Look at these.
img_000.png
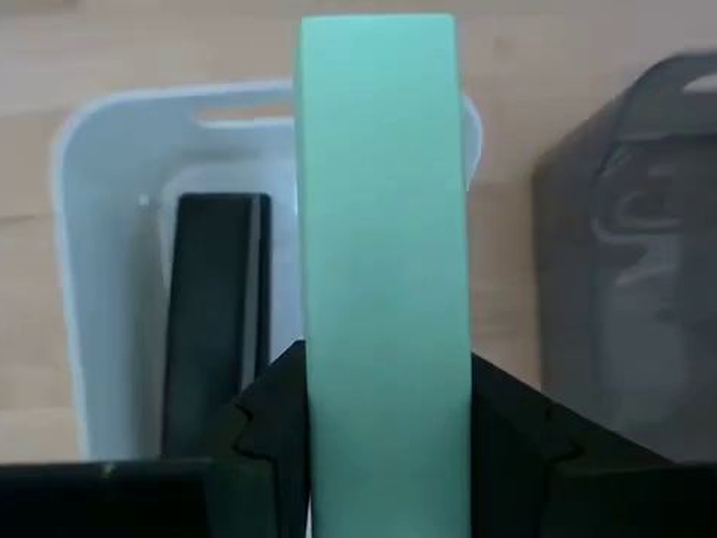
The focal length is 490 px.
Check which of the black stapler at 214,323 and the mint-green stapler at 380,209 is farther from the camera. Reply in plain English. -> Depth comparison of the black stapler at 214,323 and the mint-green stapler at 380,209: the farther is the black stapler.
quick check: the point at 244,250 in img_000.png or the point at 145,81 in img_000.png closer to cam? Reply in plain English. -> Comparing the point at 244,250 in img_000.png with the point at 145,81 in img_000.png, the nearer to the camera is the point at 244,250 in img_000.png.
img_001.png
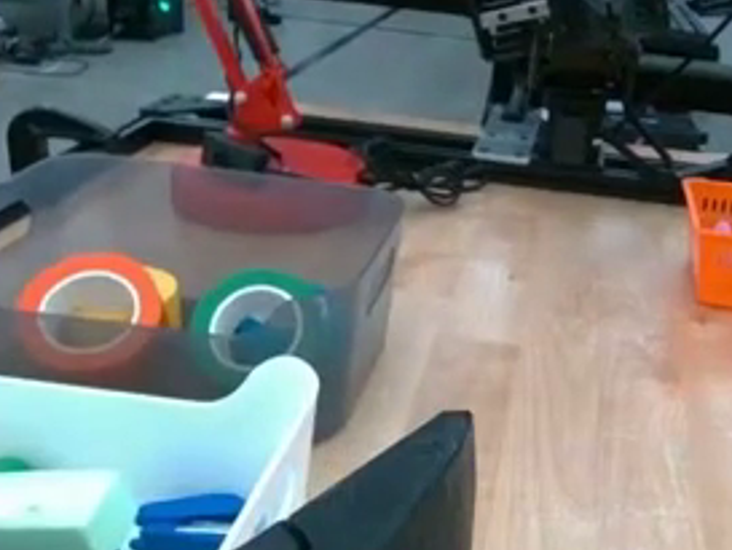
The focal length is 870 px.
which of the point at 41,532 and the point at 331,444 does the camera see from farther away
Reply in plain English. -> Seen from the camera, of the point at 41,532 and the point at 331,444 the further one is the point at 331,444.
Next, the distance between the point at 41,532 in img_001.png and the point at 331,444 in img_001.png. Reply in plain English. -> Measured point to point, the point at 41,532 in img_001.png and the point at 331,444 in img_001.png are 15.4 cm apart.
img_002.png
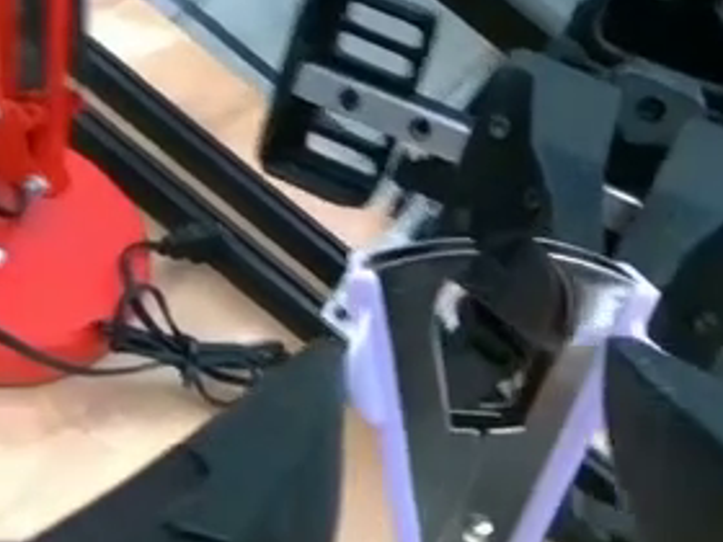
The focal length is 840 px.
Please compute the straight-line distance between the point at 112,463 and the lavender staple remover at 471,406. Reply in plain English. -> The actual distance between the point at 112,463 and the lavender staple remover at 471,406 is close to 26.5 cm.
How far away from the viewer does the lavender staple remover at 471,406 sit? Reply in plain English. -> The z-distance from the camera to the lavender staple remover at 471,406 is 13.7 cm.
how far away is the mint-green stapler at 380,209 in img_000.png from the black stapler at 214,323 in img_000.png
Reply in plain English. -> The Euclidean distance from the black stapler at 214,323 in img_000.png to the mint-green stapler at 380,209 in img_000.png measures 11.8 cm.
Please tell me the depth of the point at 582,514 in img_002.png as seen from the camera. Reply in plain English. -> Measured from the camera, the point at 582,514 in img_002.png is 46.5 cm away.
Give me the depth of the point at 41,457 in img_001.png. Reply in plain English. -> Seen from the camera, the point at 41,457 in img_001.png lies at a depth of 36.4 cm.
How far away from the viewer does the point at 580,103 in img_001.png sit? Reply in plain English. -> The point at 580,103 in img_001.png is at a depth of 73.1 cm.
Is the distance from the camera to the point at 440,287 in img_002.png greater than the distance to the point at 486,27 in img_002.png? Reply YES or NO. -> NO
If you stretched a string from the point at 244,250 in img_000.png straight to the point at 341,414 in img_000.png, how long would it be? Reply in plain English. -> A straight line from the point at 244,250 in img_000.png to the point at 341,414 in img_000.png would be 12.1 cm long.
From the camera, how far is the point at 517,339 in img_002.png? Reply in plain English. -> Looking through the camera, the point at 517,339 in img_002.png is about 13.9 cm away.
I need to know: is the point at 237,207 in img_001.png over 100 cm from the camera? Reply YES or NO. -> NO
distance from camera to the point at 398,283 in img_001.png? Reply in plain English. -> Relative to the camera, the point at 398,283 in img_001.png sits at a depth of 56.7 cm.
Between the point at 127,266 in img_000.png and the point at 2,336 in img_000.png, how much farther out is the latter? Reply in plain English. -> The point at 2,336 in img_000.png is farther from the camera than the point at 127,266 in img_000.png by 4.4 cm.
